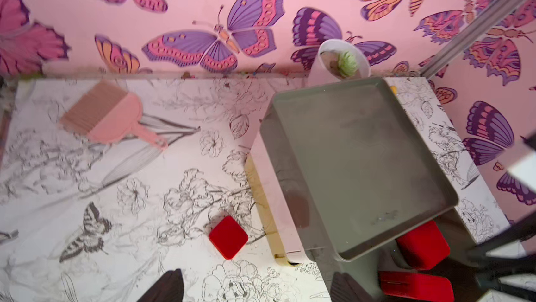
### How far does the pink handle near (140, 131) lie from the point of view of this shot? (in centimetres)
44.1 cm.

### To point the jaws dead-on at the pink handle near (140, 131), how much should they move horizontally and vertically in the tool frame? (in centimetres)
24.3 cm to the left / 5.7 cm down.

